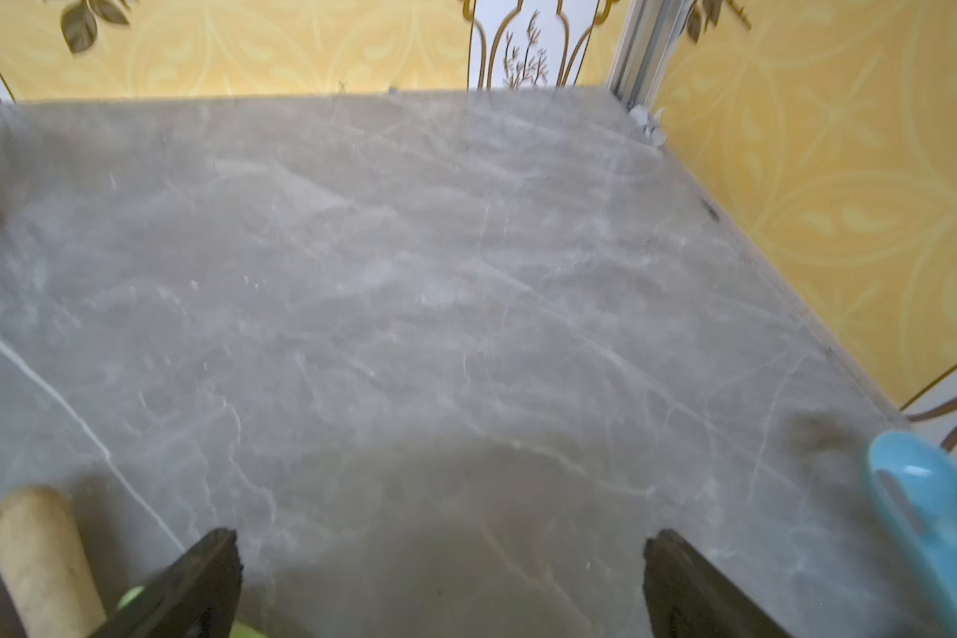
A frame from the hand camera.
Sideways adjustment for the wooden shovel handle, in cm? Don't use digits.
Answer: left by thirteen centimetres
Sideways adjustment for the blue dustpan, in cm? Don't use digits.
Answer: right by eighteen centimetres
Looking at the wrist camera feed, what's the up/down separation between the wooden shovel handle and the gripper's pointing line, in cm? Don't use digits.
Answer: down by five centimetres
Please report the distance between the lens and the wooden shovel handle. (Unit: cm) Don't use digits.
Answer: fourteen centimetres
